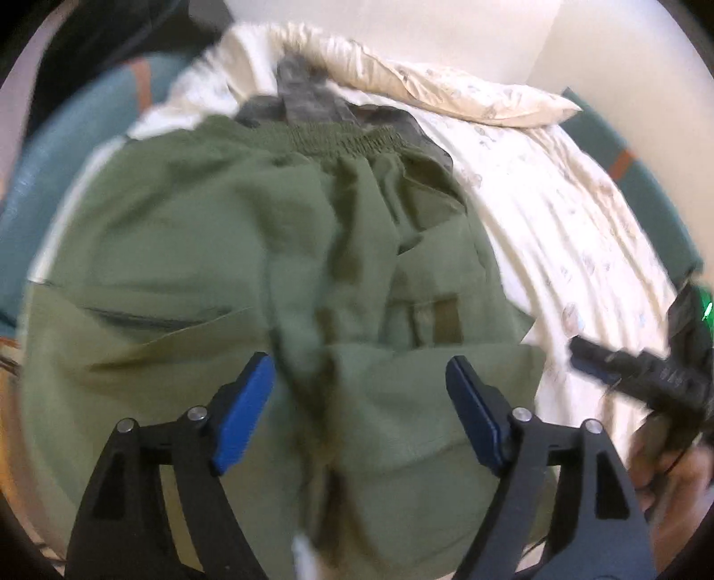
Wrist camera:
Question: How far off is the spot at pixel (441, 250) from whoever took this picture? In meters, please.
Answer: Roughly 0.277 meters.

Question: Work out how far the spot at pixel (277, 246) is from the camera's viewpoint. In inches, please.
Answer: It's 8.1 inches away.

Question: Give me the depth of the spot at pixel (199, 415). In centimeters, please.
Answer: I'd estimate 6.6 centimeters.

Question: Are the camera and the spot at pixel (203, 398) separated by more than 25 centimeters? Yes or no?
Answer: No.

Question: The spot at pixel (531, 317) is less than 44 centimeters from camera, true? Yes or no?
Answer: Yes.

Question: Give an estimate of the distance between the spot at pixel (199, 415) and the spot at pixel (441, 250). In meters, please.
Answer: My estimate is 0.260 meters.

